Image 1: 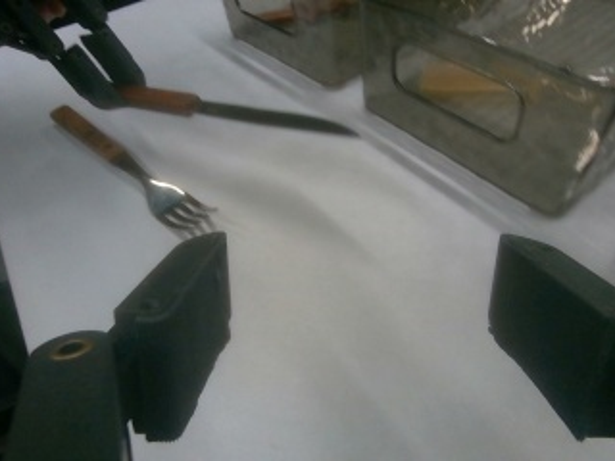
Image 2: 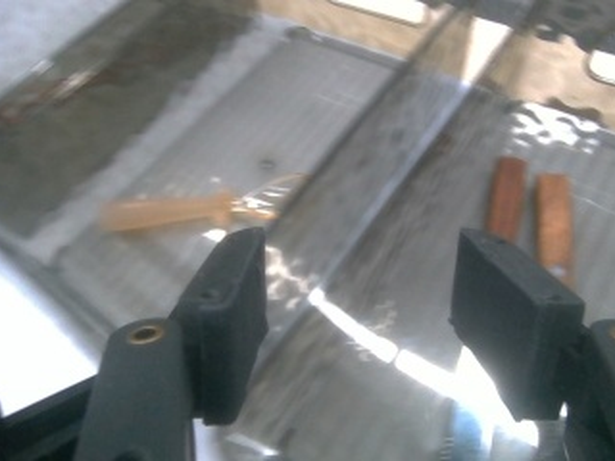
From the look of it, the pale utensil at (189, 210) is 25.1 centimetres from the camera.
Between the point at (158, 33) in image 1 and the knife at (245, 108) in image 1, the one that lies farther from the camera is the point at (158, 33) in image 1.
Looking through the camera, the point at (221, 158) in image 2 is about 28.3 centimetres away.
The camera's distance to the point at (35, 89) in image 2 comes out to 23.9 centimetres.
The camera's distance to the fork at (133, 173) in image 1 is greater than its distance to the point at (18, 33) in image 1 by 5.4 centimetres.
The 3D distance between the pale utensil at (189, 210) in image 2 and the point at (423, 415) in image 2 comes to 16.8 centimetres.
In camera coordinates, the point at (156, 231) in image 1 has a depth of 24.3 centimetres.
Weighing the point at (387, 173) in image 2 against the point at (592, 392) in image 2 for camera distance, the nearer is the point at (592, 392) in image 2.
